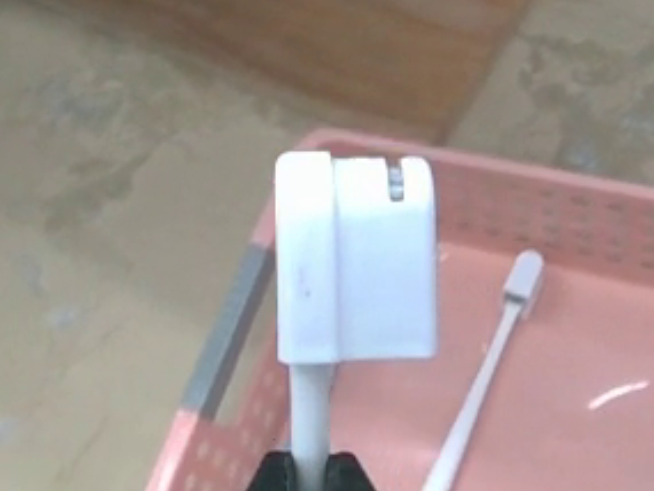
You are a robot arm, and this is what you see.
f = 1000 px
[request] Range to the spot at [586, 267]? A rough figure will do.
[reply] It's 0.49 metres away.
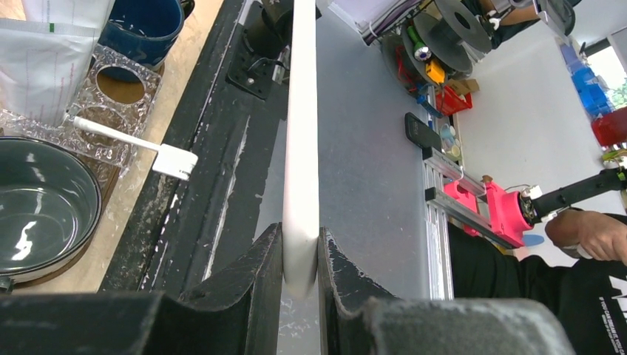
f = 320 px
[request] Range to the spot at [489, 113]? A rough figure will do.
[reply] It's 2.64 metres away.
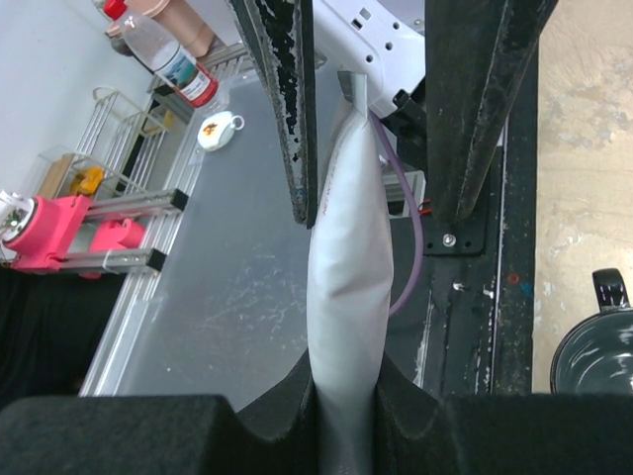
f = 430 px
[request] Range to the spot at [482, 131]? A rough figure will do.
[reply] It's 0.08 metres away.
